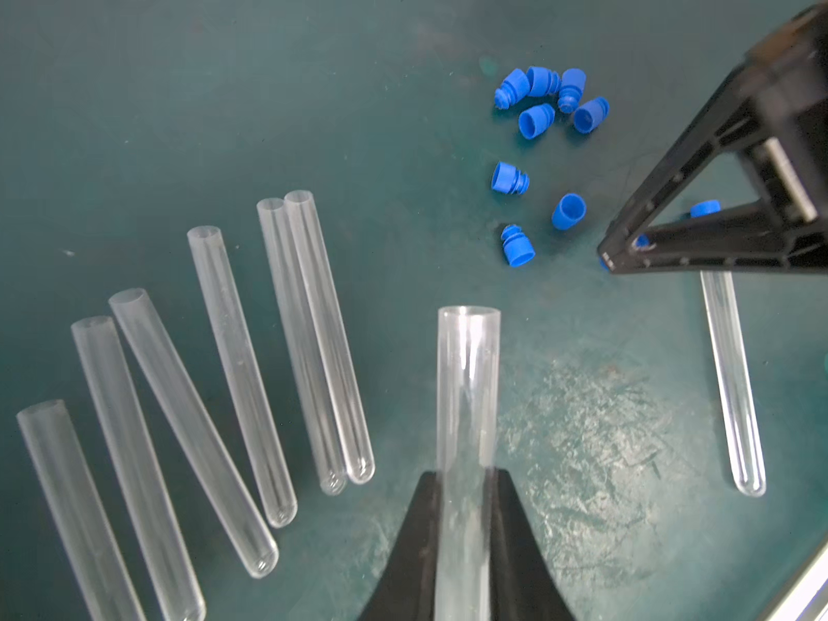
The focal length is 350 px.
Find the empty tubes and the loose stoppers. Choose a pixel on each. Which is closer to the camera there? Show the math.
Empty tubes: pixel (230, 366), depth ≈ 18.1 cm
Loose stoppers: pixel (541, 80), depth ≈ 21.4 cm
Comparison: 18.1 < 21.4
Closer: empty tubes
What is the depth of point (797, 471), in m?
0.20
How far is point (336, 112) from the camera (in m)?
0.21
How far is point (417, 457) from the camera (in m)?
0.18
